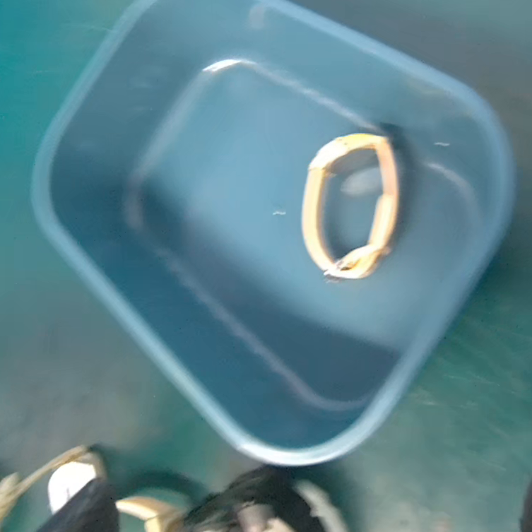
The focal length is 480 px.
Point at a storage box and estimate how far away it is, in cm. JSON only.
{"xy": [70, 221], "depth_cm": 26.1}
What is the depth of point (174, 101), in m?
0.31
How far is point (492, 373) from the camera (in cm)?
22.3
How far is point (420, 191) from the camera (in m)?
0.25
